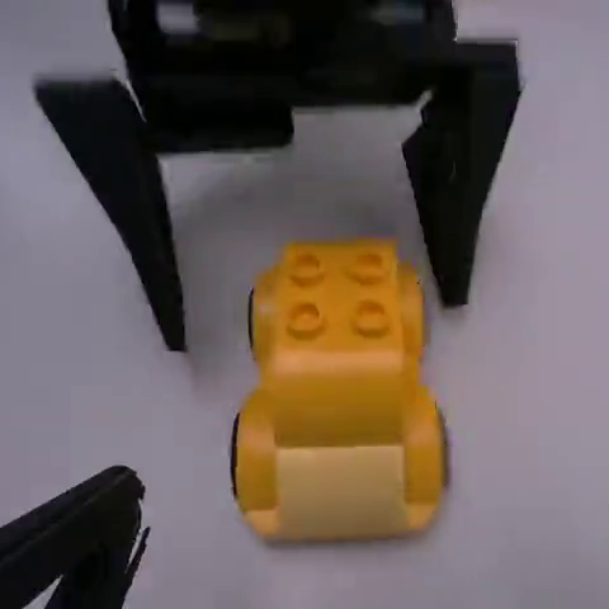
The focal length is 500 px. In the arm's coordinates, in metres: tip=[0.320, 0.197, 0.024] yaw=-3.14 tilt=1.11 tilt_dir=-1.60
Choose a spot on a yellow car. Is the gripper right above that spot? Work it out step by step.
Yellow car: at (340, 437)
Spot straight below the gripper: (367, 563)
Gap right in the picture ≈ -0.009 m
Gap up in the picture ≈ 0.022 m
Picture right, in the arm's axes = (cos(yaw), sin(yaw)) = (cos(-3.14), sin(-3.14)) = (-1.000, -0.002)
Picture up, in the arm's axes = (-sin(yaw), cos(yaw)) = (0.002, -1.000)
Move = gap right * picture right + gap up * picture up = -0.009 * (-1.000, -0.002) + 0.022 * (0.002, -1.000) = (0.009, -0.022) m
Target = tip + move = (0.320, 0.197) + (0.009, -0.022) = (0.329, 0.175) m
Length of the move = sqrt(0.009^2 + (-0.022)^2) = 0.024 m
Lined up (within 0.02 m)? 0.024 >= 0.02, so no
